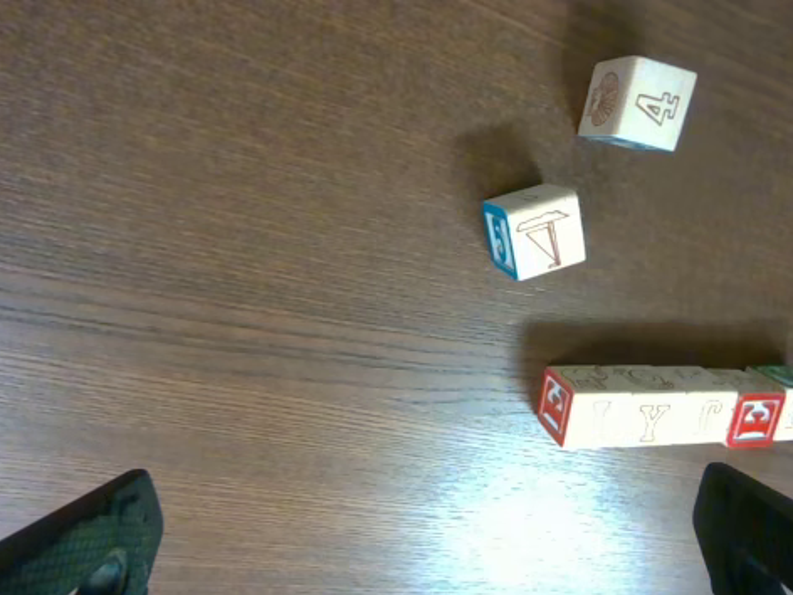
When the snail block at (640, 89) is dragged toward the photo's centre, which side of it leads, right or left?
Left.
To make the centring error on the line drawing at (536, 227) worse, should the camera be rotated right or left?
Left.
